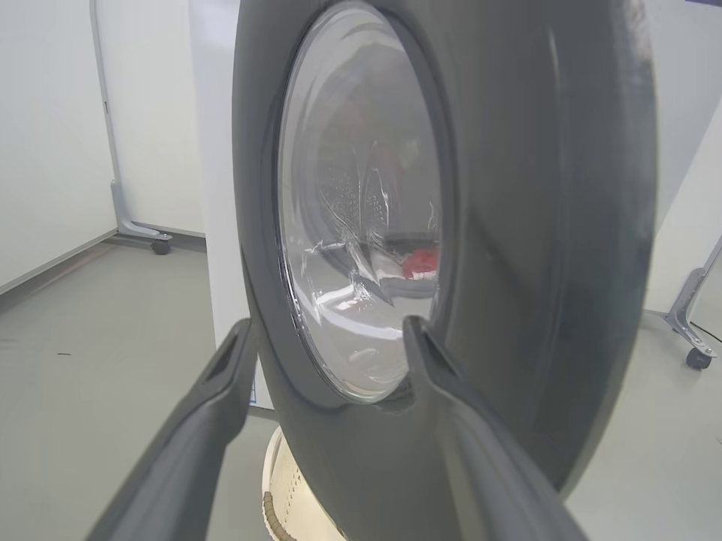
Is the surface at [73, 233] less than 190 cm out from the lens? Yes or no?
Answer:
yes
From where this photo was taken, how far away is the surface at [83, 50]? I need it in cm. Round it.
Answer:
82 cm
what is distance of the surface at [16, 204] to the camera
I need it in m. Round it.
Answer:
0.75 m
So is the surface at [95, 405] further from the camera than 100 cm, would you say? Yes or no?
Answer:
no
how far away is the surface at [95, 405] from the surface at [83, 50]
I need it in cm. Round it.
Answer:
83 cm
